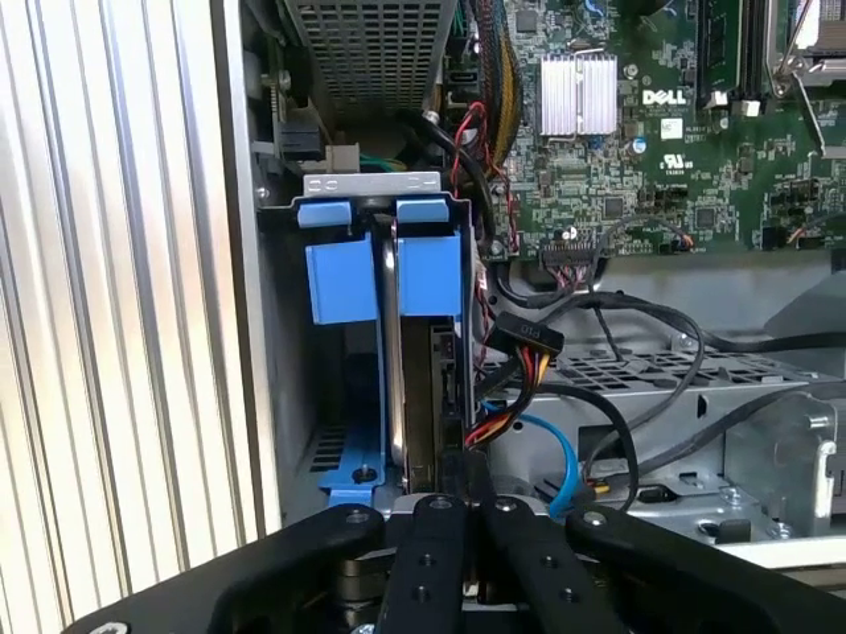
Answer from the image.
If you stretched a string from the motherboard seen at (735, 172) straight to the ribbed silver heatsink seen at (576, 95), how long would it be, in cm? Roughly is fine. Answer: roughly 11 cm
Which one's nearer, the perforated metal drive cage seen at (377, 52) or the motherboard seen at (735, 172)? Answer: the perforated metal drive cage
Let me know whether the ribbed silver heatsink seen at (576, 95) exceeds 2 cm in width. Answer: yes
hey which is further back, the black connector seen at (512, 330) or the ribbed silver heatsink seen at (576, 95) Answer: the ribbed silver heatsink
